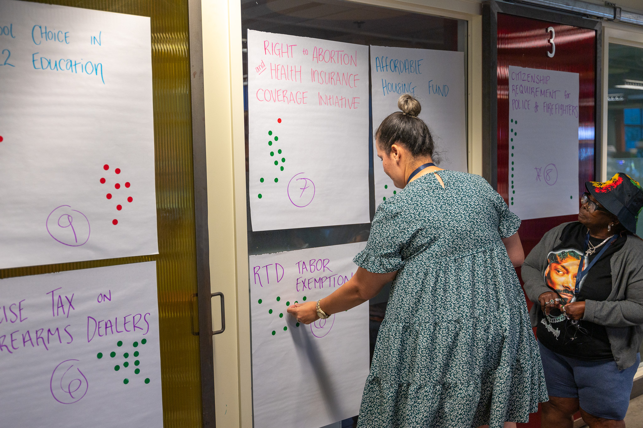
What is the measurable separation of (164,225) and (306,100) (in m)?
0.65

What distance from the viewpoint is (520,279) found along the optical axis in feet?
7.52

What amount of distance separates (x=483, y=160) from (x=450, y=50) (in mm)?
509

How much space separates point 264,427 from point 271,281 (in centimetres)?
51

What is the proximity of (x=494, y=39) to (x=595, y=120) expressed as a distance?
2.97 feet

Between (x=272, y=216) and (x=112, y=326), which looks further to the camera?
(x=272, y=216)

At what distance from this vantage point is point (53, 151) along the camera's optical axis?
124 cm

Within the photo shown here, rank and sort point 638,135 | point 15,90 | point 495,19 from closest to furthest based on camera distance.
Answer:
point 15,90, point 495,19, point 638,135

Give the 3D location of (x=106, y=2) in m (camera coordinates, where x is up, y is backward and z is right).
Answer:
(0.58, -1.31, -0.59)

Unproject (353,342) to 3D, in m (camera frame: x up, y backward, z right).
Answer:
(-0.50, -1.86, 0.12)

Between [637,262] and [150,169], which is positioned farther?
[637,262]

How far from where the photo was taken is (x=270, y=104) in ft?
5.24

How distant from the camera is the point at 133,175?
1.37m

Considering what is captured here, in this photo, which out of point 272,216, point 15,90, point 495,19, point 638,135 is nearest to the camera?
point 15,90

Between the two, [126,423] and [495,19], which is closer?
[126,423]

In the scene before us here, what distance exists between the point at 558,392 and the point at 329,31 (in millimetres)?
1752

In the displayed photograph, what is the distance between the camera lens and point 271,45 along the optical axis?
159cm

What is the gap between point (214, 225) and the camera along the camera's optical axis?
1.52 metres

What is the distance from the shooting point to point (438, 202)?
1346 mm

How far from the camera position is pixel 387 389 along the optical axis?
1364 millimetres

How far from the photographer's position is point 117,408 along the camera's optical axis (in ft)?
4.52

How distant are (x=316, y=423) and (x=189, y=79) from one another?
1296 millimetres

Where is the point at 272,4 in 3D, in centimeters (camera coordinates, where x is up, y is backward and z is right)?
(70, -160, -16)
